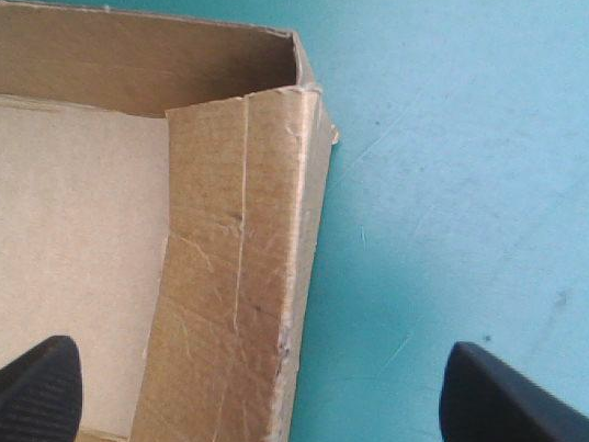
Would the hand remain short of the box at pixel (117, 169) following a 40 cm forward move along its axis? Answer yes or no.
No.

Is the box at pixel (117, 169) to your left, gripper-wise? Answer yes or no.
Yes.

